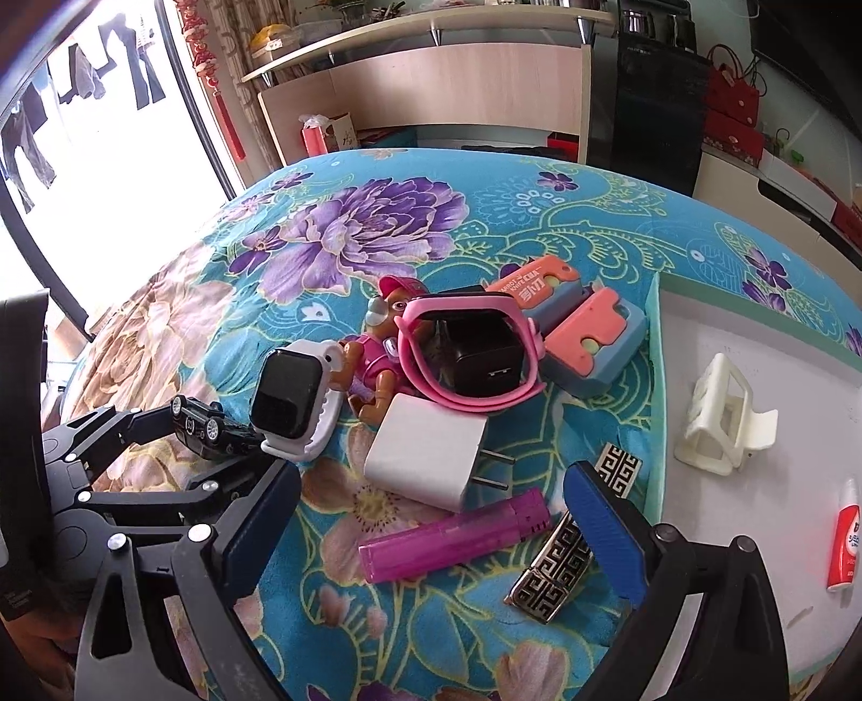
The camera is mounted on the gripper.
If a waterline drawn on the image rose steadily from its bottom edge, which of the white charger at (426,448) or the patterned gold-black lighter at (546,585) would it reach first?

the patterned gold-black lighter

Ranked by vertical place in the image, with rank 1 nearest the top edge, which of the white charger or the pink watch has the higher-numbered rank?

the white charger

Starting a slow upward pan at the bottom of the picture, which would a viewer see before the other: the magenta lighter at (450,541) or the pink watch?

the magenta lighter

